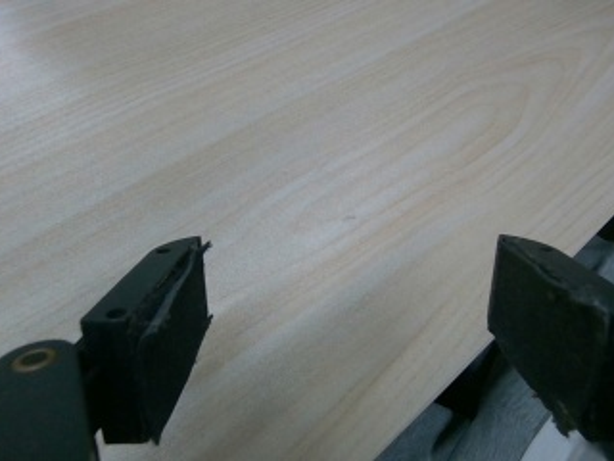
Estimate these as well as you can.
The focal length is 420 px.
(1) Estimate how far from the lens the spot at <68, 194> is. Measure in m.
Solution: approximately 0.132 metres
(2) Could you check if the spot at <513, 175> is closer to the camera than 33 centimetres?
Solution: yes
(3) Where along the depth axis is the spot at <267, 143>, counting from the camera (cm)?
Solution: approximately 15.0 centimetres
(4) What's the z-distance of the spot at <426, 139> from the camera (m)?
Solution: approximately 0.159 metres
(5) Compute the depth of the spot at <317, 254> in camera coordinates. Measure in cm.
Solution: approximately 13.2 centimetres
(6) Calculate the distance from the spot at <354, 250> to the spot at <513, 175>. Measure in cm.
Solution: approximately 7.2 centimetres
